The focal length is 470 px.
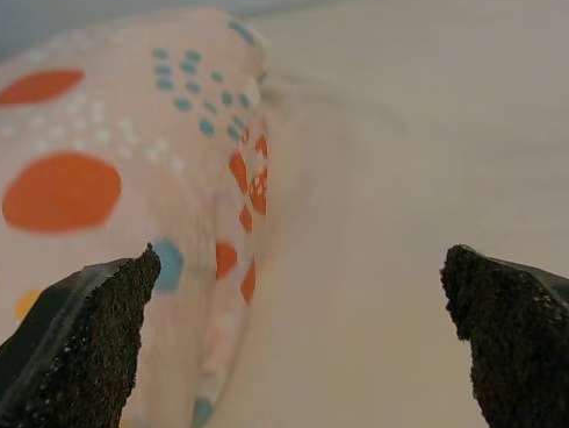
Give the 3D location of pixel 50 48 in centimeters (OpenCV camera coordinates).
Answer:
(-20.0, -14.1, 39.1)

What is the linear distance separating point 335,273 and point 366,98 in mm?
278

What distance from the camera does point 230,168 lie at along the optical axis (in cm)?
33.9

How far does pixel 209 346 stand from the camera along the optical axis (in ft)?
0.93

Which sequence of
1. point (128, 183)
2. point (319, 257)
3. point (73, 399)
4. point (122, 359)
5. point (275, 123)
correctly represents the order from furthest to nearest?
point (275, 123) → point (319, 257) → point (128, 183) → point (122, 359) → point (73, 399)

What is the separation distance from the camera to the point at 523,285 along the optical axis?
8.2 cm

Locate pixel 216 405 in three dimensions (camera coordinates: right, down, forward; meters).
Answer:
(-0.044, 0.123, 0.296)

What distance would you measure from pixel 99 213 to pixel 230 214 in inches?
3.92

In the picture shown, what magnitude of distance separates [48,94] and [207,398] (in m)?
0.22

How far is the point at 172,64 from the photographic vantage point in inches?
14.27

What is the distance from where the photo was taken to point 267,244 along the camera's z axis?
0.40m

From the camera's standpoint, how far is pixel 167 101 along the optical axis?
0.33 meters

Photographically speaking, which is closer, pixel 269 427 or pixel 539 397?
pixel 539 397

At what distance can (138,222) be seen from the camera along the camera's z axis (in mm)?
250

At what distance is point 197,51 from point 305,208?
16.4 centimetres

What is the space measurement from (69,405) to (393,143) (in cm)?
45.6

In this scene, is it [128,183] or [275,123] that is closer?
[128,183]

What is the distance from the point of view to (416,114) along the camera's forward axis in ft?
1.72

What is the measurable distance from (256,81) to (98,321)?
1.369 feet

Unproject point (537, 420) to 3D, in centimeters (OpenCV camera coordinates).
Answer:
(4.0, 3.3, 7.6)

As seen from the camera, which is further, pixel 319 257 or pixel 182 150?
pixel 319 257

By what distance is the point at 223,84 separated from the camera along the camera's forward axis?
39.5 cm

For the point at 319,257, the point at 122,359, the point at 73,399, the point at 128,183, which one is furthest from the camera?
the point at 319,257
